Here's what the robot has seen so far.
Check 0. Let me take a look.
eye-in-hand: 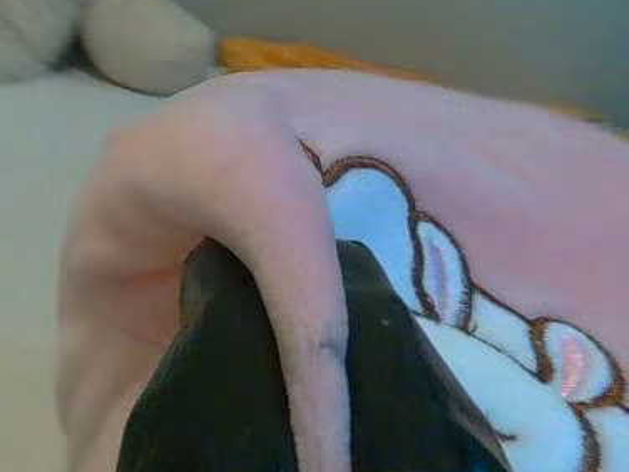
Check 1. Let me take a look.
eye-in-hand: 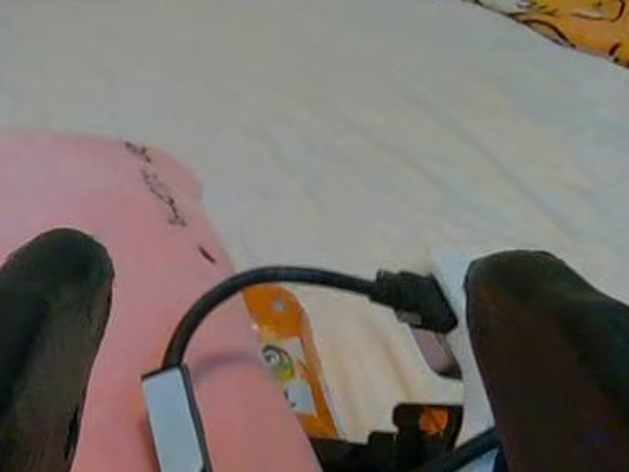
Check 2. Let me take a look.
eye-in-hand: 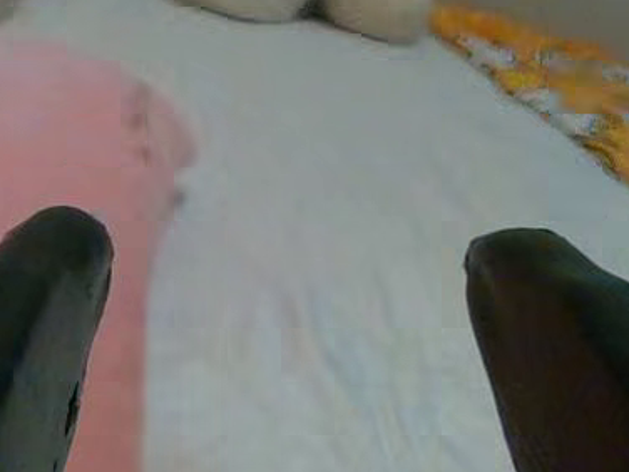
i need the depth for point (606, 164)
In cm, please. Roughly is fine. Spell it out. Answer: Eighty-eight centimetres
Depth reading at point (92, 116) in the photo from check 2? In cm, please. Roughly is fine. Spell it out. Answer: Thirty-five centimetres
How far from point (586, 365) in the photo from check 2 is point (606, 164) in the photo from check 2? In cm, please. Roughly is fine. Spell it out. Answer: Eighty-eight centimetres
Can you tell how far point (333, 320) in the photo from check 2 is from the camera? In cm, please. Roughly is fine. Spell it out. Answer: Forty-four centimetres
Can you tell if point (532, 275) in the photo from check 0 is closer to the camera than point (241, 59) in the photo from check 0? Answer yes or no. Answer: Yes
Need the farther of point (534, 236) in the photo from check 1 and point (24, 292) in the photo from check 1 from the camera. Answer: Point (534, 236) in the photo from check 1
